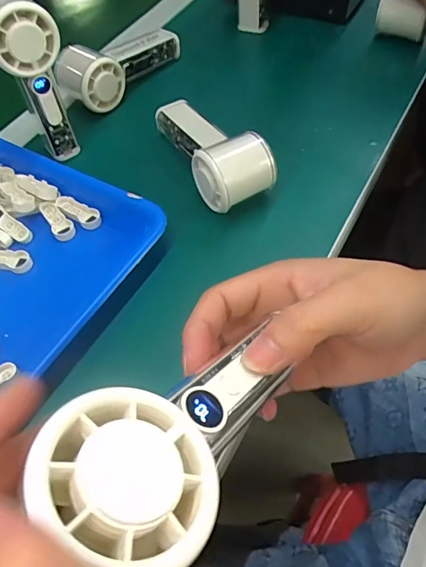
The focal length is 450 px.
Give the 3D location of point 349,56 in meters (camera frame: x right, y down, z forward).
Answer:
(0.170, -0.283, 0.562)

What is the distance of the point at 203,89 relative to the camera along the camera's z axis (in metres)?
0.546

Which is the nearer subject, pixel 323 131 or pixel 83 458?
pixel 83 458

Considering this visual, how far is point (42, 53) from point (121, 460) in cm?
37.1

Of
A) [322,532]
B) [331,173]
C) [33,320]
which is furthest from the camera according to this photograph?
[322,532]

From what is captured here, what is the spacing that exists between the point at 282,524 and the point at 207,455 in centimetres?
76.2

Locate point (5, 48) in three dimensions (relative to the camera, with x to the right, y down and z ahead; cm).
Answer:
(-16.7, -18.9, 36.3)

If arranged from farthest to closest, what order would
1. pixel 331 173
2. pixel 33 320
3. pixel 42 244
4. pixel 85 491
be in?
1. pixel 331 173
2. pixel 42 244
3. pixel 33 320
4. pixel 85 491

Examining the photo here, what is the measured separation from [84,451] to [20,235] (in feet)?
1.043

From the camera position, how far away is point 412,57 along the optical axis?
563 millimetres

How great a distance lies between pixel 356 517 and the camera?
518 mm

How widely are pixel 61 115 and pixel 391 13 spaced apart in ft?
1.329

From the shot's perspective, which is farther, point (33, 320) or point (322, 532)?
point (322, 532)

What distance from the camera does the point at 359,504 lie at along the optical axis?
528mm

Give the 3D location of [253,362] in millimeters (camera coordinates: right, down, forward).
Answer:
(17, 34, 191)

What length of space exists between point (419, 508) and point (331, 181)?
32.2 cm

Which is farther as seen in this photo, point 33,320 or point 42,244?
point 42,244

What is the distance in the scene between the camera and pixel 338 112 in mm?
505

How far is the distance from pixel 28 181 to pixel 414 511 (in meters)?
0.480

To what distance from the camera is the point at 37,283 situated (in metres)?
0.390

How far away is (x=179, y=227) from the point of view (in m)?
0.401

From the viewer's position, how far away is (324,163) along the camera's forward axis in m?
0.457

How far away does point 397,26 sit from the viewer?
1.779ft
